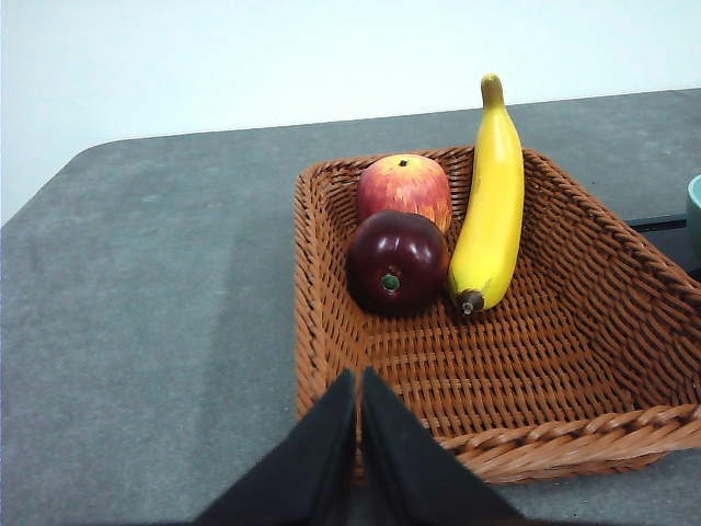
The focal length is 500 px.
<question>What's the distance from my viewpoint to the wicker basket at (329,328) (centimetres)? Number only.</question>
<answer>24.5</answer>
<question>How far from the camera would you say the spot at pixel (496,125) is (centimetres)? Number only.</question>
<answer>37.6</answer>
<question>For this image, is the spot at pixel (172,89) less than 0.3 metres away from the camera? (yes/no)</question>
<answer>No.</answer>
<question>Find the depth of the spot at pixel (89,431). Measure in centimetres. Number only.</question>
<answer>26.6</answer>
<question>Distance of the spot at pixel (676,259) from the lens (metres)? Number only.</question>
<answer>0.369</answer>
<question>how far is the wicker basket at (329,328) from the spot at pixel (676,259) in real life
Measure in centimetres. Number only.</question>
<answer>28.1</answer>
